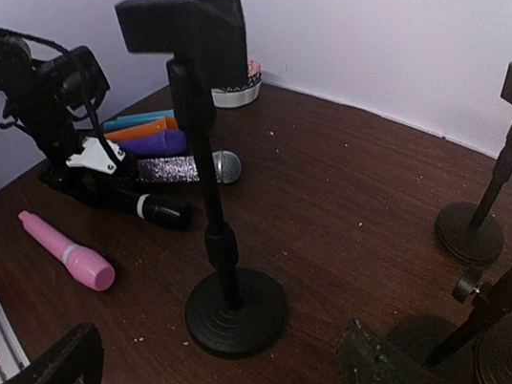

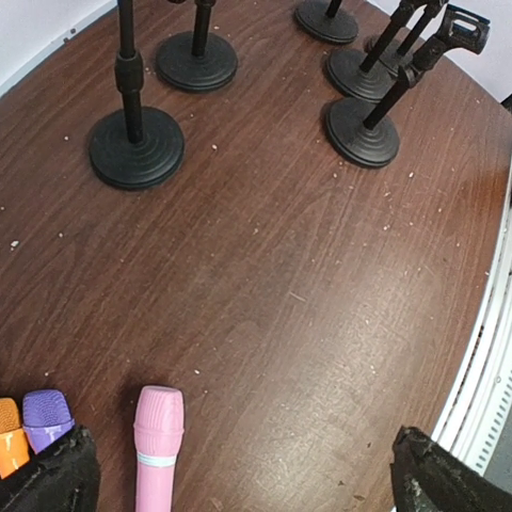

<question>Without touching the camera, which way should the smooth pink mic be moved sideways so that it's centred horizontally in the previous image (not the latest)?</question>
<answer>Right</answer>
